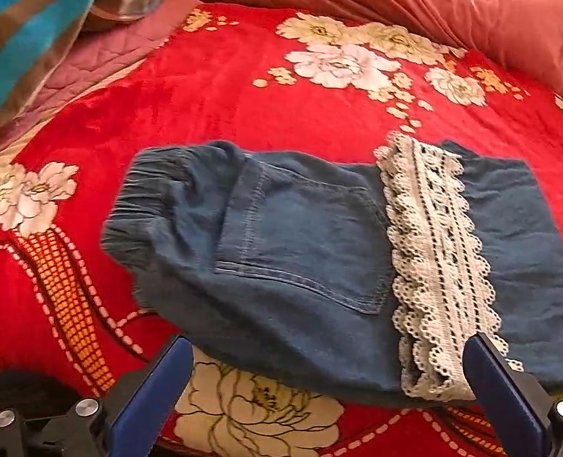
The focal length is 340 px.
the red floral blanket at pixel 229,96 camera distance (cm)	36
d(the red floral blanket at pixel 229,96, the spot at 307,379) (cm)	31
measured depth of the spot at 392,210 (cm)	22
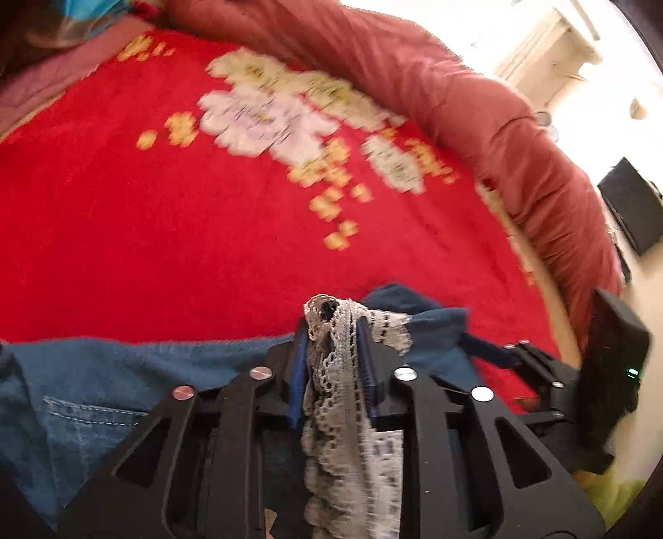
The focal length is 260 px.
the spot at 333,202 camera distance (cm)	22
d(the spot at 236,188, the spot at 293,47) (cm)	42
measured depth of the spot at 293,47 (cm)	37
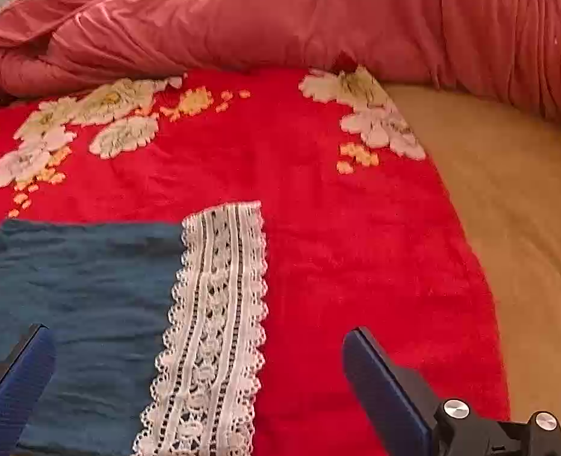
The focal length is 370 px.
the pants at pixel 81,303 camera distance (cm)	25
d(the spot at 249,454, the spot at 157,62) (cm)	66
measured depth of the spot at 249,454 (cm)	16
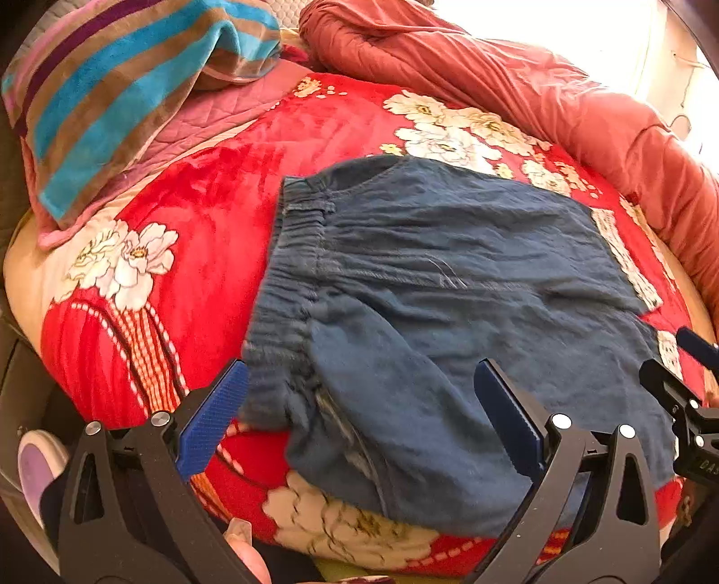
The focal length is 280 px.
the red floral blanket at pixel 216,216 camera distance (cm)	23
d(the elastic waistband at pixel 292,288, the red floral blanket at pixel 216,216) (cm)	13
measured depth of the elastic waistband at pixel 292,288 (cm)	17
